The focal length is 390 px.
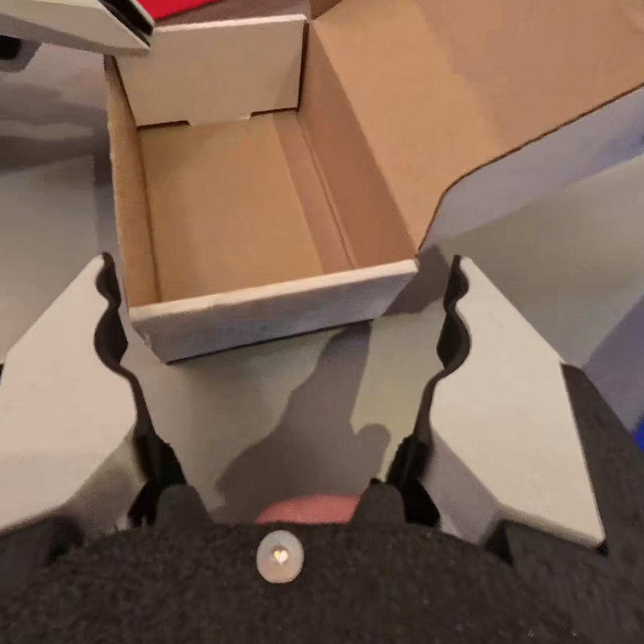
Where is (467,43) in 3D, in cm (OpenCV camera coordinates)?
(5.7, -11.1, 15.1)

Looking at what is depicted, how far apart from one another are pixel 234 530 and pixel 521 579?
0.118 feet

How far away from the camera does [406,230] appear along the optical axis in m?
0.151

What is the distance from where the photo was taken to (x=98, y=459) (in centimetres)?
6.4

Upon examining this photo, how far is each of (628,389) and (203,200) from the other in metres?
0.228

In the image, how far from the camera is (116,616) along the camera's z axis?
0.151 ft

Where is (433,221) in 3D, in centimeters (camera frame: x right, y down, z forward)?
(3.6, -3.4, 13.1)

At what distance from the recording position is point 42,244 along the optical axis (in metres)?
0.183

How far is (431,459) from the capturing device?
74 mm

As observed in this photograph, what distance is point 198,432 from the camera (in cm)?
16.5

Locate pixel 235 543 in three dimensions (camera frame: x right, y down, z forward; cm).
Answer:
(-1.2, 2.8, 5.3)

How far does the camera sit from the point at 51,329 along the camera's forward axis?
3.45 inches

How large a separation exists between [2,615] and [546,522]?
0.071 meters

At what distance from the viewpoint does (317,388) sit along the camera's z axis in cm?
18.0

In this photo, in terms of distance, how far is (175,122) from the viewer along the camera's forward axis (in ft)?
0.693
